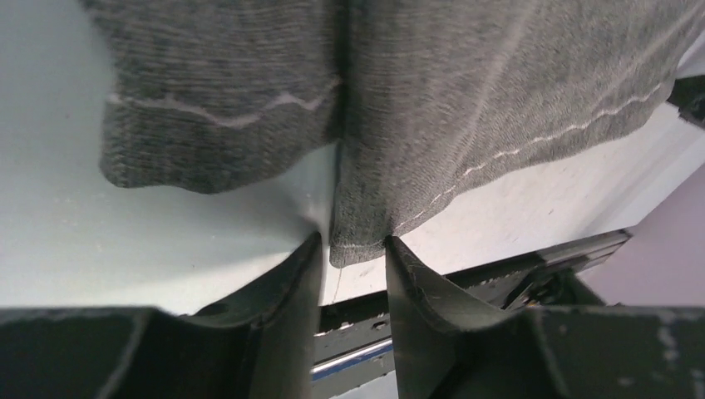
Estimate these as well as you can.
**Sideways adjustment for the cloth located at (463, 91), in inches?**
Approximately 1.5 inches right.

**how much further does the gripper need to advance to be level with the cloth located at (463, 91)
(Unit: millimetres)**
The cloth located at (463, 91) is 21 millimetres ahead.

